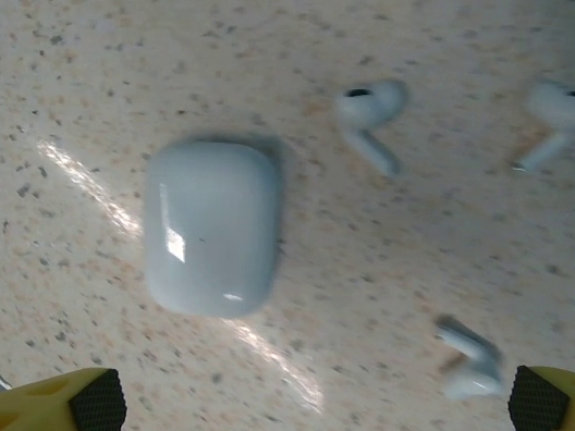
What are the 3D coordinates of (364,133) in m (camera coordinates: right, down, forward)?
(0.026, -0.028, 0.144)

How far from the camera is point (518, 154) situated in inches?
5.78

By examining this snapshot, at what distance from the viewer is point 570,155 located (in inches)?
5.75

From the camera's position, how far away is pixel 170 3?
0.469 ft

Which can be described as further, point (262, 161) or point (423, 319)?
point (423, 319)

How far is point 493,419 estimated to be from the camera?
168 millimetres

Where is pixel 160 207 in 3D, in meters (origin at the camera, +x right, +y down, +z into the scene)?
(-0.042, -0.003, 0.145)

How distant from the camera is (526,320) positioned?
159 mm

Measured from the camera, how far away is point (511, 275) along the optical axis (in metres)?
0.156

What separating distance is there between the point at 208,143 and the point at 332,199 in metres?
0.047

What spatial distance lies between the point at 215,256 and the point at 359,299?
0.057m

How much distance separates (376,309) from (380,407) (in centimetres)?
4.4

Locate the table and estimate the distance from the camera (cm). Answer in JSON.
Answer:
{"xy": [319, 9], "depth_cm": 14.1}

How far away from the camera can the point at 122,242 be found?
160 mm

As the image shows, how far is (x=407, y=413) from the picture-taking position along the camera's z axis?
170mm

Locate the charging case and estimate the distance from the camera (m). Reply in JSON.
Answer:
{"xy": [211, 226], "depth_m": 0.143}

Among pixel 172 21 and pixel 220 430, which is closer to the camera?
pixel 172 21

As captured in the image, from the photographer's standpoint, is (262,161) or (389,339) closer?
(262,161)

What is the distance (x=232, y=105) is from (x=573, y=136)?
12.0 cm
